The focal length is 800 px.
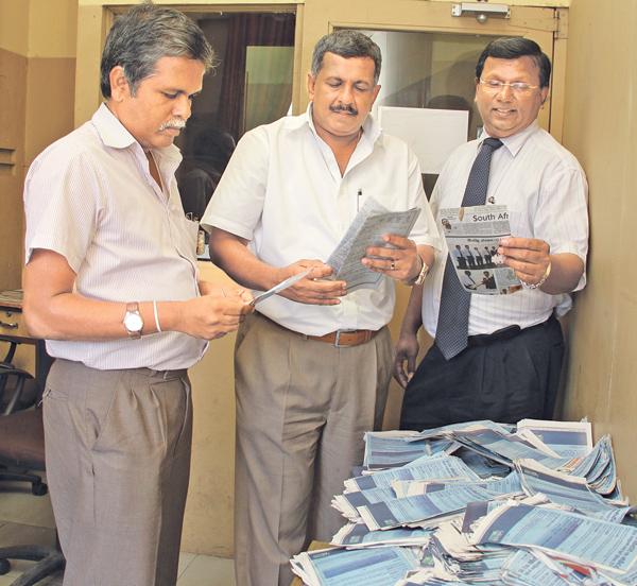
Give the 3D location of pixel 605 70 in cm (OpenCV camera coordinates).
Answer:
(79, -61, 221)

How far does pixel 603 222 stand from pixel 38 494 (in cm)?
292

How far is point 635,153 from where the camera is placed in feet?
5.85

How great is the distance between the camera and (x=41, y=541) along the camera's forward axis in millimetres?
3346

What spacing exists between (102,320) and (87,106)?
2164 millimetres

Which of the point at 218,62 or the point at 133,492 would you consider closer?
the point at 133,492

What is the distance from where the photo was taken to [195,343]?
6.16ft

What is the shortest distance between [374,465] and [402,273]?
1.66 feet

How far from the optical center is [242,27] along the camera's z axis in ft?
11.4

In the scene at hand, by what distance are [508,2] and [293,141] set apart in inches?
55.0

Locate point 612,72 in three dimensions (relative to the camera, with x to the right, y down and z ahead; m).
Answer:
(0.77, -0.58, 2.10)

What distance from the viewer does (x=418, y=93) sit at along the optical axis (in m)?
3.25

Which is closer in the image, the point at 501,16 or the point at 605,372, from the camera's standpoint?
the point at 605,372

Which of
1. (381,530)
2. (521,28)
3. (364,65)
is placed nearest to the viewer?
(381,530)

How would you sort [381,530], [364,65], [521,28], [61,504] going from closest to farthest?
[381,530]
[61,504]
[364,65]
[521,28]

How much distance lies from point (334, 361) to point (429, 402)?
37 cm

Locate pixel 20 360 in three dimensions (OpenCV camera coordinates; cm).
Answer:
(-160, 36, 430)

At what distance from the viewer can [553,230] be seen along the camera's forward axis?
2.18 m

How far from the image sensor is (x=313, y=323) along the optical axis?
2.20 meters

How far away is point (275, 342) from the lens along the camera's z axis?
223cm

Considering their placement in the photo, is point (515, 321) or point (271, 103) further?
point (271, 103)

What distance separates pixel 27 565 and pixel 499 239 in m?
2.34

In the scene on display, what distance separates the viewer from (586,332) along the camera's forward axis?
7.18 feet
